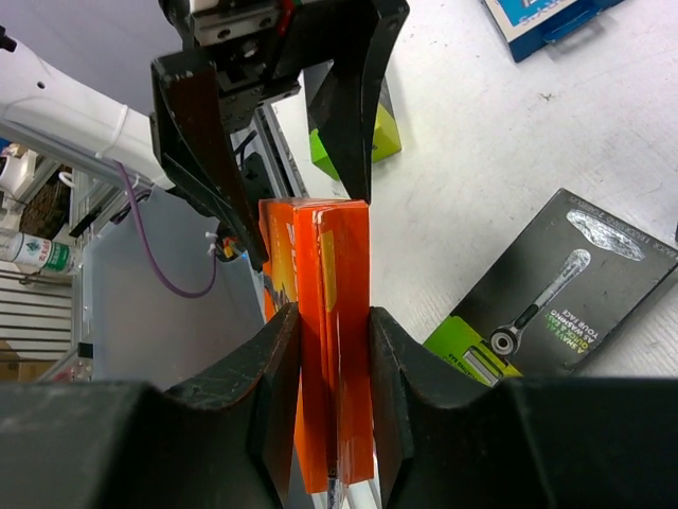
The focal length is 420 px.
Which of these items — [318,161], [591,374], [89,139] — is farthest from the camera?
[318,161]

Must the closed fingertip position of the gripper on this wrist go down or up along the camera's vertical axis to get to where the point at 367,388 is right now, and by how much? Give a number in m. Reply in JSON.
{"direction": "down", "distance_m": 0.027}

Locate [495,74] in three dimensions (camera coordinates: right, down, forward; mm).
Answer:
(176, -198, 460)

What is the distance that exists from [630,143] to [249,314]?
1.534ft

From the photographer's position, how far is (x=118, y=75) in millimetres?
686

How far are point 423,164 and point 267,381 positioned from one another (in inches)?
17.11

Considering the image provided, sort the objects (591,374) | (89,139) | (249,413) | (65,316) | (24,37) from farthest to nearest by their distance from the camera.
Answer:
(65,316) > (24,37) > (89,139) > (591,374) > (249,413)

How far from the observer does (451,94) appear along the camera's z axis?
486 millimetres

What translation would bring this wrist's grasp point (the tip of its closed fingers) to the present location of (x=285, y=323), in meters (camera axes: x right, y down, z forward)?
(-0.012, 0.001, -0.032)

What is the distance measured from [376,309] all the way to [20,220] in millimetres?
1509

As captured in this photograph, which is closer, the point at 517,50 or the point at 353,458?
the point at 353,458

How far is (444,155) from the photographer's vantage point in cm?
46.7

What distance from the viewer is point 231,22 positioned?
16.7 centimetres

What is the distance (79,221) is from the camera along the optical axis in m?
0.997

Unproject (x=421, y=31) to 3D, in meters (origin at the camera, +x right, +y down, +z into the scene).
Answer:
(0.111, -0.292, 0.546)

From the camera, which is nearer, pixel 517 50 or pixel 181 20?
pixel 181 20

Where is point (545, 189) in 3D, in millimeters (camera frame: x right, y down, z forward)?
(196, -60, 391)

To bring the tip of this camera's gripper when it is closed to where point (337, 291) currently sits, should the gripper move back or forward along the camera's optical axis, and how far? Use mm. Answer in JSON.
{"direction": "back", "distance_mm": 20}

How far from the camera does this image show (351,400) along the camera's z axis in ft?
0.450

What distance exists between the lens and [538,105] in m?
0.419

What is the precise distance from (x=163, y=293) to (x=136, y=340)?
0.322ft

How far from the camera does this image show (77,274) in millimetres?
941

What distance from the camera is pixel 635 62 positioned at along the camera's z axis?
378 millimetres

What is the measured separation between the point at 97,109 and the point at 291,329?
420 mm

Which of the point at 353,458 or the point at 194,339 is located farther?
the point at 194,339

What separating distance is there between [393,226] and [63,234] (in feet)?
3.475

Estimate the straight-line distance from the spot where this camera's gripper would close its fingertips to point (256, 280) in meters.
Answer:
0.446
